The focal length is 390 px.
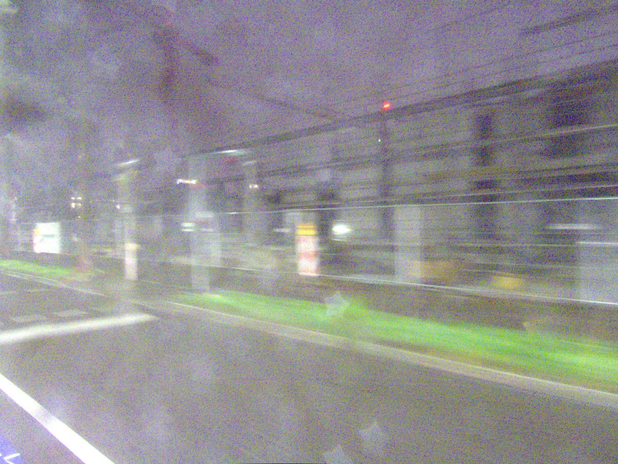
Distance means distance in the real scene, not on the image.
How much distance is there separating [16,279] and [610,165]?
2119 centimetres

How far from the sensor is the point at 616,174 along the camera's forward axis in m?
15.2

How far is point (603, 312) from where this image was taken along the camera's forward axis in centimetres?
677

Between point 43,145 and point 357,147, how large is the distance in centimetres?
1618

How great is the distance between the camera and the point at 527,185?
49.5 feet

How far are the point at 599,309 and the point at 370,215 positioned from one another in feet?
44.9

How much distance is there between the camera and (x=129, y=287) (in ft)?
33.6

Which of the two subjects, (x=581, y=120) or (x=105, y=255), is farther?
(x=105, y=255)

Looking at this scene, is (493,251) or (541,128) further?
(493,251)

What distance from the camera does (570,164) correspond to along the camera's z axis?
15422mm

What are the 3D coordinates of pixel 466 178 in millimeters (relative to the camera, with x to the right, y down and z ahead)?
(6943, -2308, 17474)

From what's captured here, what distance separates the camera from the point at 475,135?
53.0 feet

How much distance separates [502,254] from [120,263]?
15927 mm

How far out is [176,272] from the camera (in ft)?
41.2

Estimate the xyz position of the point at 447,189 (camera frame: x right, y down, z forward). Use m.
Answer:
(5.87, -1.76, 16.81)

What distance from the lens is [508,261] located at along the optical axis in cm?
1648

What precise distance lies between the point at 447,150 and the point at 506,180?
12.0 feet

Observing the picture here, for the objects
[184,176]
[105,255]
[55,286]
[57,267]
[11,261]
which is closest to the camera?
[55,286]

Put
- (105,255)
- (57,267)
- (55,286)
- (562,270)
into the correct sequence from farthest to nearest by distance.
1. (105,255)
2. (562,270)
3. (57,267)
4. (55,286)

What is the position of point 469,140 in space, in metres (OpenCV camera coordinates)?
(6.58, -3.66, 16.30)

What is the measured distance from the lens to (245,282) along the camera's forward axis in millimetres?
10336

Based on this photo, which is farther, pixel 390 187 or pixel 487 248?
pixel 390 187

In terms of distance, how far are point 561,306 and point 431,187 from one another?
38.2 feet
